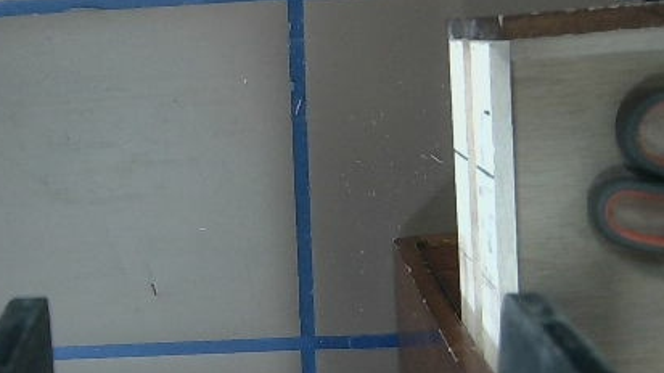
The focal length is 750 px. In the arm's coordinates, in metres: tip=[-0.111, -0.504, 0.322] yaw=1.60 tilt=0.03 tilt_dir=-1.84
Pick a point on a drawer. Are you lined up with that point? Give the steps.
Drawer: at (481, 171)
Where the gripper would land: (264, 80)
Gap right in the image ≈ 0.091 m
Gap up in the image ≈ -0.017 m
Image right, in the arm's axes = (cos(yaw), sin(yaw)) = (cos(1.60), sin(1.60)) = (-0.029, 1.000)
Image up, in the arm's axes = (-sin(yaw), cos(yaw)) = (-1.000, -0.029)
Move = gap right × image right + gap up × image up = 0.091 × (-0.029, 1.000) + (-0.017) × (-1.000, -0.029) = (0.014, 0.091) m
Target = tip + move = (-0.111, -0.504) + (0.014, 0.091) = (-0.097, -0.413) m
Length of the move = √(0.014² + 0.091²) = 0.092 m
Lined up (within 0.02 m)? 0.092 ≥ 0.02, so no
